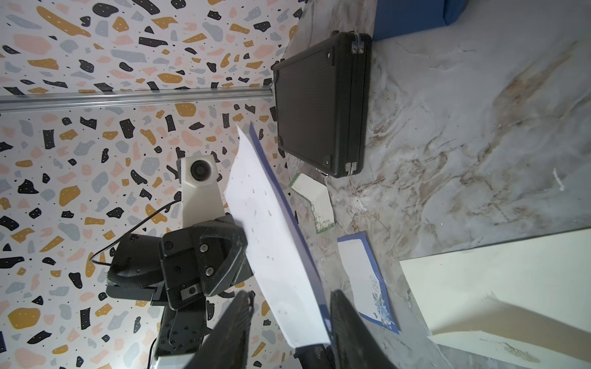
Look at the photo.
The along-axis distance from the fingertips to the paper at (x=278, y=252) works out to 1.4in.
